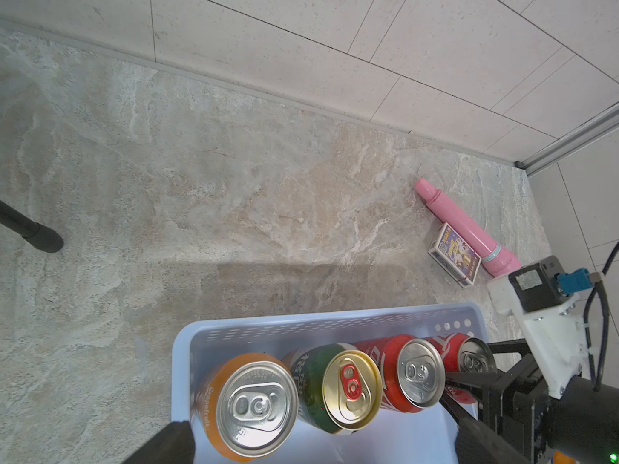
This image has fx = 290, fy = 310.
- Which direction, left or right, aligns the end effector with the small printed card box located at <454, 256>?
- Right
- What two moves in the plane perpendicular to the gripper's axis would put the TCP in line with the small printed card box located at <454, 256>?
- Right by 0.200 m; down by 0.098 m
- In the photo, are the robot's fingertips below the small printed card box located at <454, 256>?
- Yes
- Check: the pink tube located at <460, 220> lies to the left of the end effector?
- No
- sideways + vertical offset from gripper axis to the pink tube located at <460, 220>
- Right by 0.215 m; down by 0.055 m
